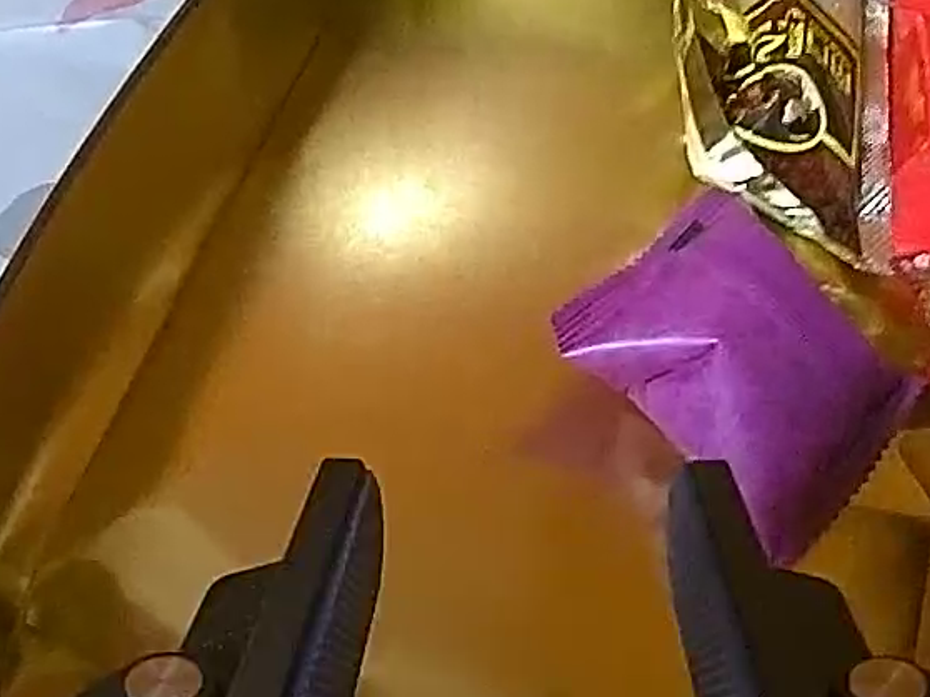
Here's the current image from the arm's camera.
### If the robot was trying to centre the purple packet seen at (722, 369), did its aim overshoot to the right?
no

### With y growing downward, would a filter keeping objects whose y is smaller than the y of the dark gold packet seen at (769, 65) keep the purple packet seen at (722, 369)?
no

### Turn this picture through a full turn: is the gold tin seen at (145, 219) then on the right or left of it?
left

